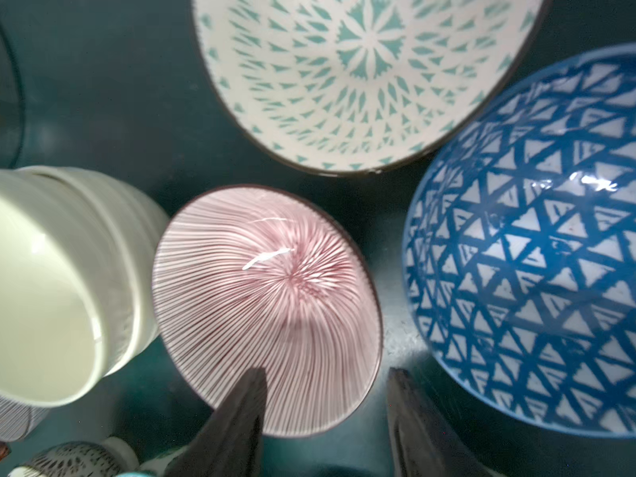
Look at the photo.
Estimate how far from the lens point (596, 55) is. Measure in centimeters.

7.7 cm

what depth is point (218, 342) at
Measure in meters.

0.145 m

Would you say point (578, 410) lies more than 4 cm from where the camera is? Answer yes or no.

yes

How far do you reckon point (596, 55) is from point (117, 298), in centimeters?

19.9 cm

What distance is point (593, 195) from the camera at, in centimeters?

10.9 cm

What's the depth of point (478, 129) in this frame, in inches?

3.6 in

